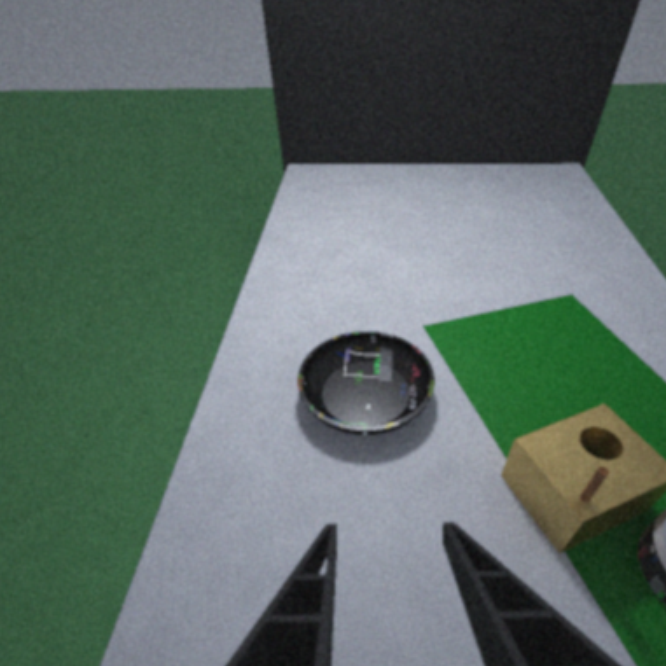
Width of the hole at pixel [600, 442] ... 3.2 cm
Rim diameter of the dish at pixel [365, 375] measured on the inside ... 12.8 cm
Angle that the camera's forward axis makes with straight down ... 50 degrees
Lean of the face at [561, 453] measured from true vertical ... 90 degrees
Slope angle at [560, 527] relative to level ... 90 degrees
